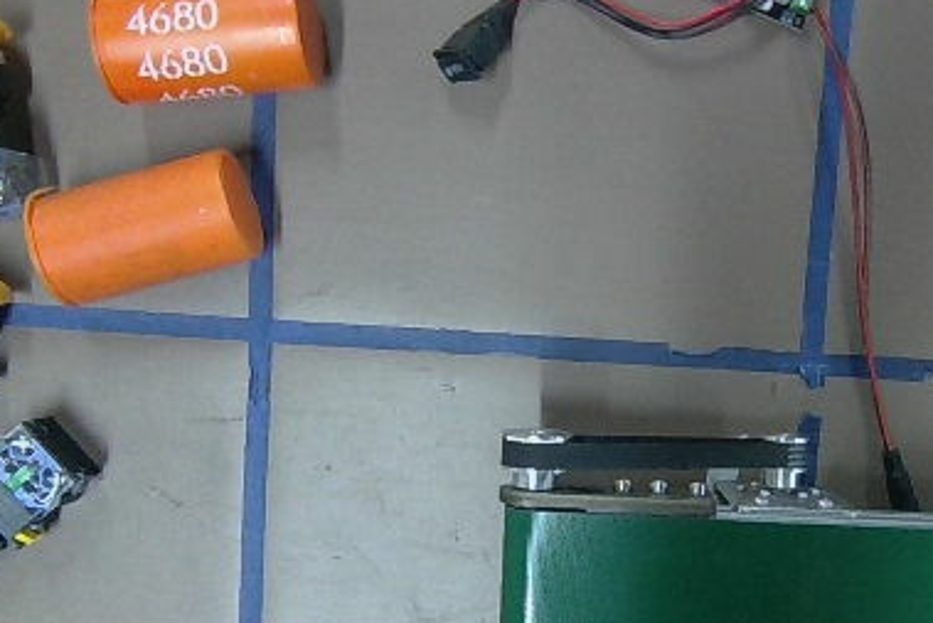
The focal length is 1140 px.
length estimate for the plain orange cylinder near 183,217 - 3.5 inches.
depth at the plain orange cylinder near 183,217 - 17.7 inches.
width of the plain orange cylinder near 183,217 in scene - 1.8 inches.
